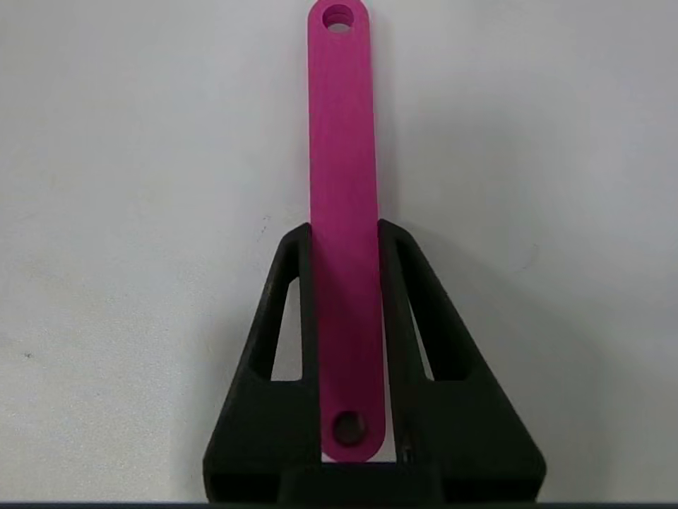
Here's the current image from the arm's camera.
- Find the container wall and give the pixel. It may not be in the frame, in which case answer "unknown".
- unknown
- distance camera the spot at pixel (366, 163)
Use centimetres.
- 12.3cm
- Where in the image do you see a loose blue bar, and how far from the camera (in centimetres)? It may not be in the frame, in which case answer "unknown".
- unknown
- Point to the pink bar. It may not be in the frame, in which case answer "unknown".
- (342, 177)
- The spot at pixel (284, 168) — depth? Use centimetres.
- 13.2cm
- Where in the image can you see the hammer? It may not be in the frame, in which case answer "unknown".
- unknown
